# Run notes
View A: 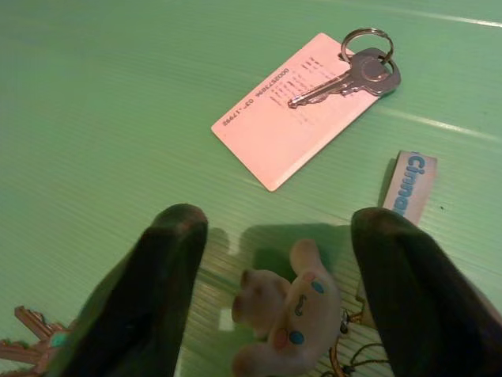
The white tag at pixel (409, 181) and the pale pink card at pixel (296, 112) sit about 59 millimetres from each other.
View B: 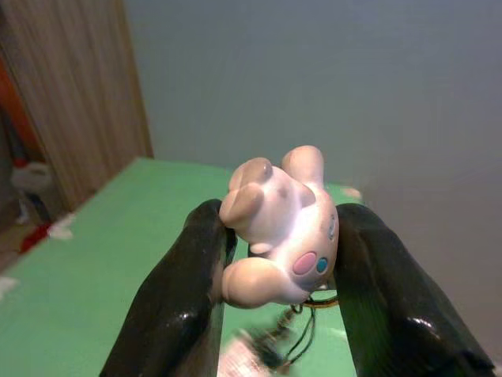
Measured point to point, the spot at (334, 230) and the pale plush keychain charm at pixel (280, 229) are 15 millimetres apart.
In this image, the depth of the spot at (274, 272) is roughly 72 millimetres.
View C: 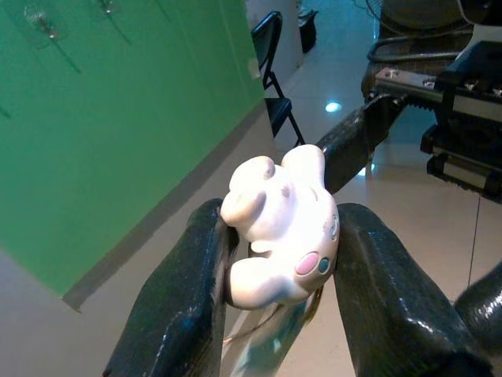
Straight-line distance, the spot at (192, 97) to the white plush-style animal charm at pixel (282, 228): 562 millimetres.
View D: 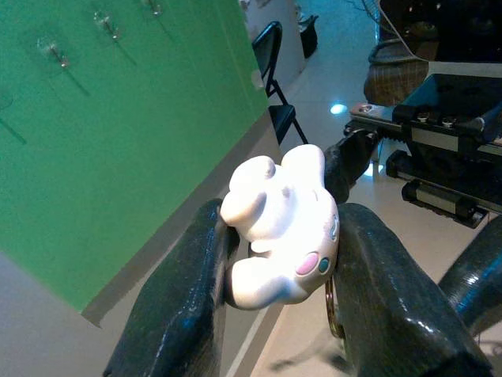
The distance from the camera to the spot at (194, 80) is 605 millimetres.
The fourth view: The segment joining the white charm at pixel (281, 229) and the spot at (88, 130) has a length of 438 millimetres.
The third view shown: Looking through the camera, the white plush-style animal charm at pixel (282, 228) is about 84 millimetres away.
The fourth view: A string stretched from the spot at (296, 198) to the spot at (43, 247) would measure 433 millimetres.
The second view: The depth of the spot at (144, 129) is 712 millimetres.
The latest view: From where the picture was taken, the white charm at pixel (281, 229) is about 82 millimetres away.
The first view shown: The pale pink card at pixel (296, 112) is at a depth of 153 millimetres.
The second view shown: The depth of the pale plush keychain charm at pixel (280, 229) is 76 millimetres.
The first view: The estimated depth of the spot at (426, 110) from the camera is 143 millimetres.
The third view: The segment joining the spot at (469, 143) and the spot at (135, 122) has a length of 469 millimetres.
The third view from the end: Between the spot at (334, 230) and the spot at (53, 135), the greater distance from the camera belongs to the spot at (53, 135).
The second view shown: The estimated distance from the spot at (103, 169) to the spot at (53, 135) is 163 millimetres.
